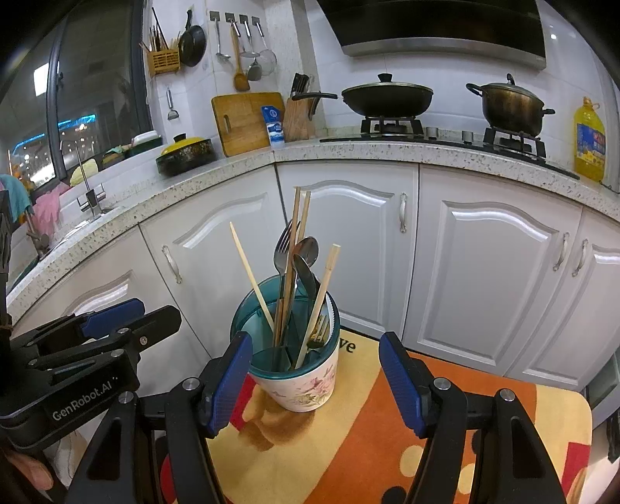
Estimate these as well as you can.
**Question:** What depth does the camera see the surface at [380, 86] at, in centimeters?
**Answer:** ~51.7cm

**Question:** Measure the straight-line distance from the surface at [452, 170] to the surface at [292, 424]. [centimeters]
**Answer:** ~57.3cm

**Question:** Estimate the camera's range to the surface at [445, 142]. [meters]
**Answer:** ~0.439m

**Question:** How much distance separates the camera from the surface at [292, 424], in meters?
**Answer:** ~0.264m

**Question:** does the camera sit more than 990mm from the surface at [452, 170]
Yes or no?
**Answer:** No

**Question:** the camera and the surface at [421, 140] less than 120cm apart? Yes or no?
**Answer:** Yes

